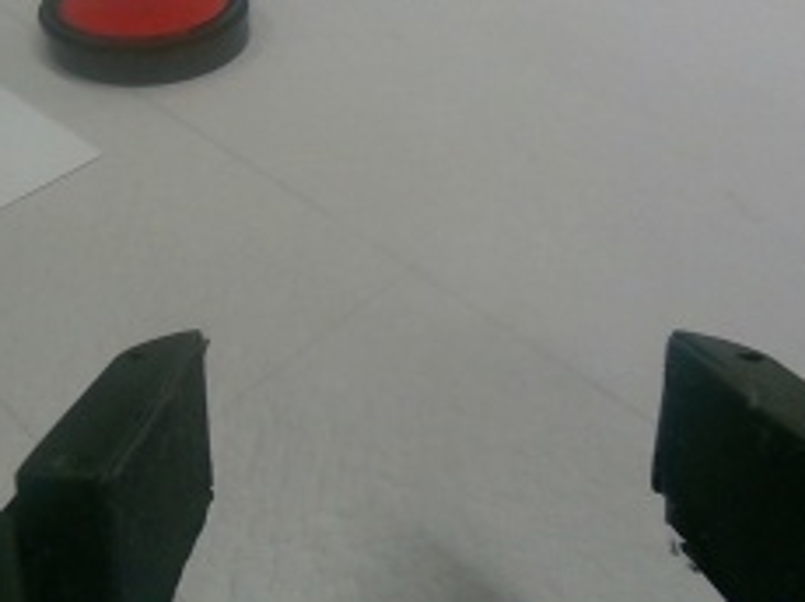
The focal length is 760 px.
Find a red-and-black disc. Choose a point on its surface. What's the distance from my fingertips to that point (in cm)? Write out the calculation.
Where the fingertips would meet: at (426, 386), depth ≈ 11.2 cm
Red-and-black disc: at (141, 19), depth ≈ 24.6 cm
Ahead = object depth - fingertip depth = 24.6 - 11.2 = 13.4 cm
Right of the fingertips ≈ -8.2 cm
Down from the fingertips ≈ -11.1 cm
Total distance = sqrt(ahead^2 + right^2 + down^2) = sqrt(13.4^2 + (-8.2)^2 + (-11.1)^2) = 19.2 cm
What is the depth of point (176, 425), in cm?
8.4
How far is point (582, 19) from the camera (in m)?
0.279
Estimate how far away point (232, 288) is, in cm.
18.3
